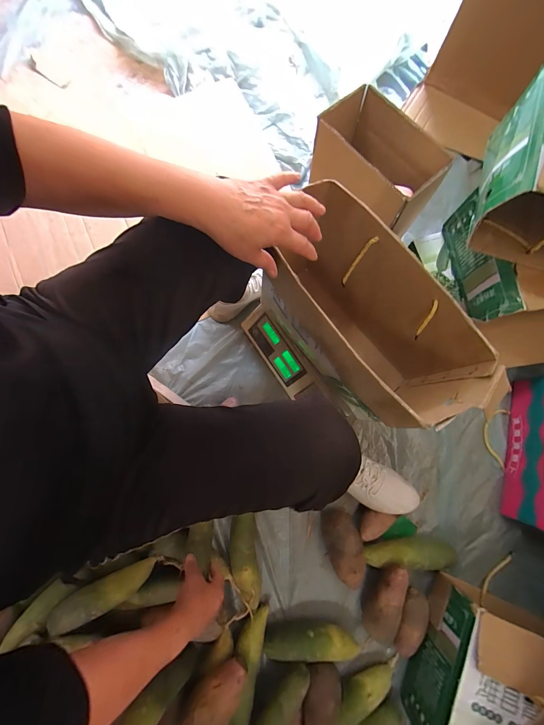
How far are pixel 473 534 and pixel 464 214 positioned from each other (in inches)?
29.03

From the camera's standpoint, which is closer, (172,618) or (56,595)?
(172,618)

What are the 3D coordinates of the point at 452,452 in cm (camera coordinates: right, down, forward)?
(44.9, 22.5, 70.5)

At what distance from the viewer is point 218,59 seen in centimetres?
93.2

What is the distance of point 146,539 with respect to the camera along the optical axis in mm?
367

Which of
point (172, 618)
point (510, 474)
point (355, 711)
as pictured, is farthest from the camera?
point (510, 474)

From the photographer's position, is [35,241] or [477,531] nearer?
[477,531]

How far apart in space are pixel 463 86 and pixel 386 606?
4.906 feet

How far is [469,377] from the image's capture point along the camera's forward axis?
0.420m

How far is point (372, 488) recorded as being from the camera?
600mm

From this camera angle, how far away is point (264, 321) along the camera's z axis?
69.9 centimetres

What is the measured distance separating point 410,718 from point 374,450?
0.508 m

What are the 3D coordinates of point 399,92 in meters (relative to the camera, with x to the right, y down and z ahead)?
(0.418, -0.886, 0.928)

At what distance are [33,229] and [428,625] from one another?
137.5 cm

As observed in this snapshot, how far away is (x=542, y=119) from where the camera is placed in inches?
16.15

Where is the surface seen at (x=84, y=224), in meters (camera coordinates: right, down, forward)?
(-0.531, -0.392, 0.802)

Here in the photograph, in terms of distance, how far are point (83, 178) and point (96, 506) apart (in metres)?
0.341

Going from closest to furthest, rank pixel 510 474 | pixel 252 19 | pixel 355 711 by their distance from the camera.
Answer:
pixel 355 711 < pixel 510 474 < pixel 252 19

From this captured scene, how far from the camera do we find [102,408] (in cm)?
31.6

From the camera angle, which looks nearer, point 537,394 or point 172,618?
point 172,618

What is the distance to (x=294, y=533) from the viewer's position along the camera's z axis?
66.6 centimetres

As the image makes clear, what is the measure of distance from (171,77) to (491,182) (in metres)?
1.014

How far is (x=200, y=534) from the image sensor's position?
0.553 metres
